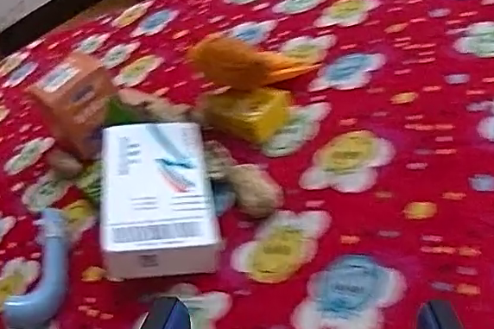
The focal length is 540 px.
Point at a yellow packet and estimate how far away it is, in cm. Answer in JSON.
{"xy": [256, 109], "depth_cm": 27.6}
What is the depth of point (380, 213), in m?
0.229
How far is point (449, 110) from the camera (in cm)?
25.9
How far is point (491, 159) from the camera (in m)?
0.230
